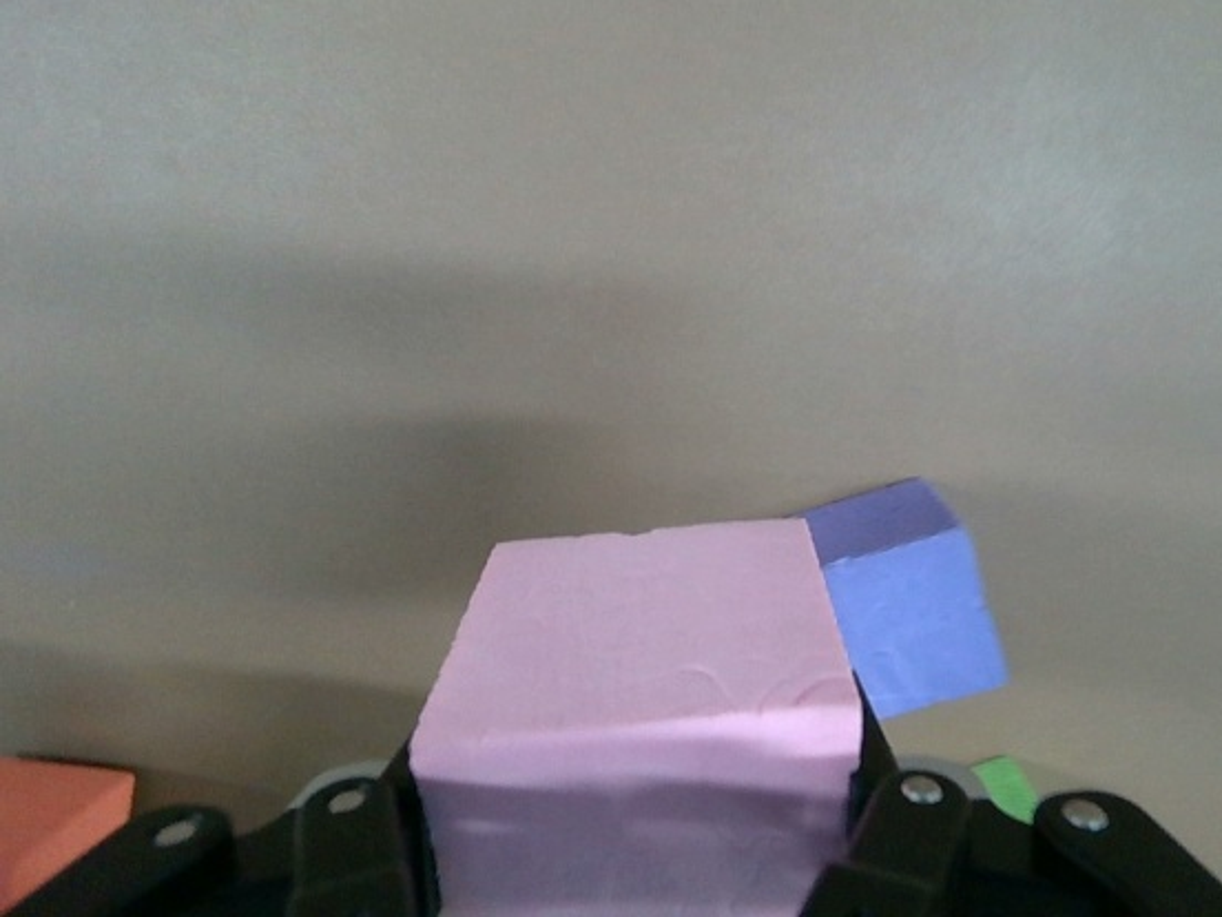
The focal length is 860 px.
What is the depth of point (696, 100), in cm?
30.9
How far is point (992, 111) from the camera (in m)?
0.308
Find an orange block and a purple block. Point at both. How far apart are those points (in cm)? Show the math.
Orange block: pixel (56, 827), depth ≈ 30.9 cm
Purple block: pixel (913, 601), depth ≈ 28.2 cm
Difference across the image ≈ 31.7 cm
Depth difference = 30.9 − 28.2 = 2.7 cm
Total distance = √(difference across the image² + depth difference²) = √(31.7² + 2.7²) = 31.8 cm
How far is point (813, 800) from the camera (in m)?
0.114
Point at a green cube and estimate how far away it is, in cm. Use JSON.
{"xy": [1010, 780], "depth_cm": 34.4}
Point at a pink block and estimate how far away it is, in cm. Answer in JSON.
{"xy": [640, 707], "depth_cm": 11.4}
